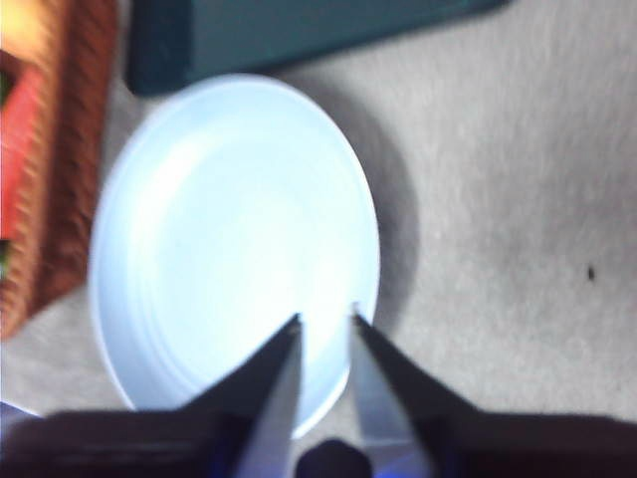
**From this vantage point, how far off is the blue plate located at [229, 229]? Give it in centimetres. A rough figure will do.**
27

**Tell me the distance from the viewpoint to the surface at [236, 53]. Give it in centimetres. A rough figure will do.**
27

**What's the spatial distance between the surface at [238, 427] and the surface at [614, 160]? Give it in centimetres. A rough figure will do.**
18

